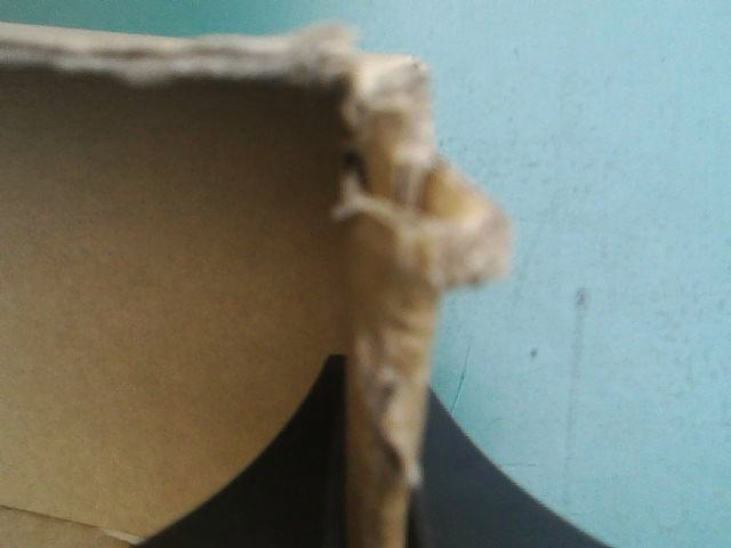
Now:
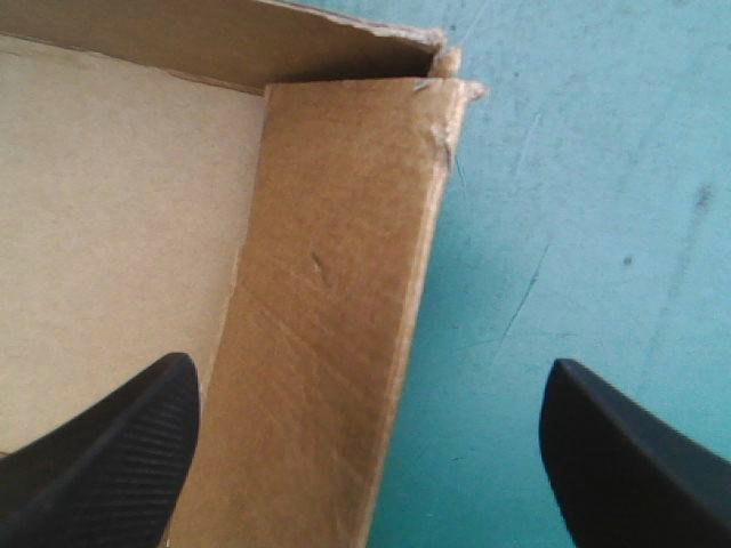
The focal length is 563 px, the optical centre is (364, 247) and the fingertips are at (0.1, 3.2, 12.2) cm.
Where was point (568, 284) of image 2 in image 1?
[488, 378]
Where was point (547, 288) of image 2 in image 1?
[474, 381]
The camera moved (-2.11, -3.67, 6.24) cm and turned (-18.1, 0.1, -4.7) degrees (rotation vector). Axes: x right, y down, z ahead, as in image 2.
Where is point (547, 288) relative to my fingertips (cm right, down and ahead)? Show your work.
Same point in image 1: (474, 381)
Lens distortion: small
Corrected for the turn = (474, 381) rotated by (18.1, -0.1, 4.7) degrees = (466, 209)
Shift in x = 466 - 547 = -81 px
Pixels from centre = 466 - 364 = 102 px
Depth = (focal length * move right - pixels from centre * move ahead) / shift = (563 * (-2.11) - 102 * 6.24) / (-81) = (-1187.93 - 636.48) / (-81) = -1824.41 / (-81) = 22.5 cm
Right of the camera = (x - centre x) * depth / focal length = (547 - 364) * 22.5 / 563 = 7.3 cm
Down from the camera = (y - centre y) * depth / focal length = (288 - 247) * 22.5 / 563 = 1.6 cm
Offset = (right, down, depth) - fingertips = (7.3, 1.6, 22.5) - (0.1, 3.2, 12.2) = (7.2, -1.6, 10.3) cm
Between the fingers? no
